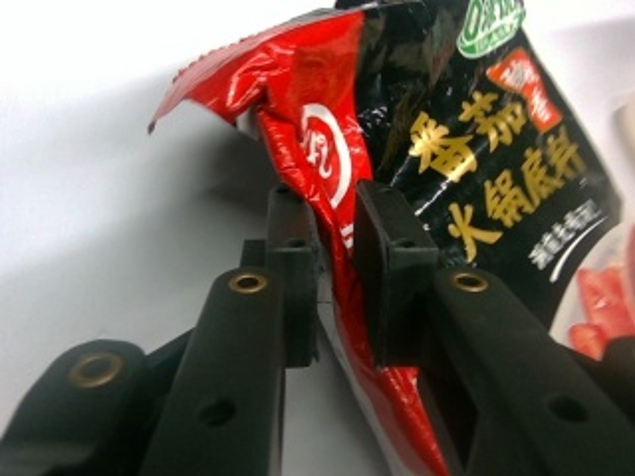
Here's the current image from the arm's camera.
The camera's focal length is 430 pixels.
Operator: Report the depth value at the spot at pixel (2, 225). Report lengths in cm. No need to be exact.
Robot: 10
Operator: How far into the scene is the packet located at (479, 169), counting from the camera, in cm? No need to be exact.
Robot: 13
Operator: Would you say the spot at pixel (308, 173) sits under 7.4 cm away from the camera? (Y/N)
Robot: N
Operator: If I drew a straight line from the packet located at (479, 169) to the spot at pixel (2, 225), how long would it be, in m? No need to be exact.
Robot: 0.13
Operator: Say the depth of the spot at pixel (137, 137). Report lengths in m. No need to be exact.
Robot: 0.12
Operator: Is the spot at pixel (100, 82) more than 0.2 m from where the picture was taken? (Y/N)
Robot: N
